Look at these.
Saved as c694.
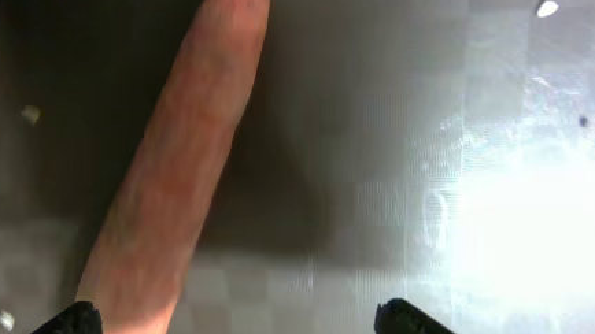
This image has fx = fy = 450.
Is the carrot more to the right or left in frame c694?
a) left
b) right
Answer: a
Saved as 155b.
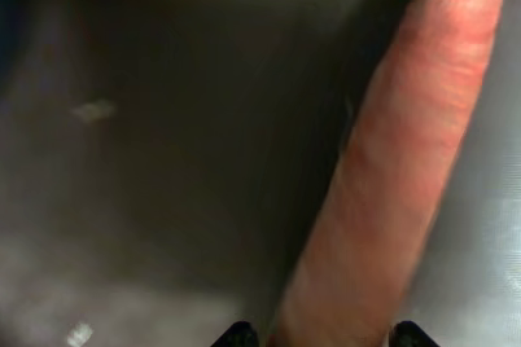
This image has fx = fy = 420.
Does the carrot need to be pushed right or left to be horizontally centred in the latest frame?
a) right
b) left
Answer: b
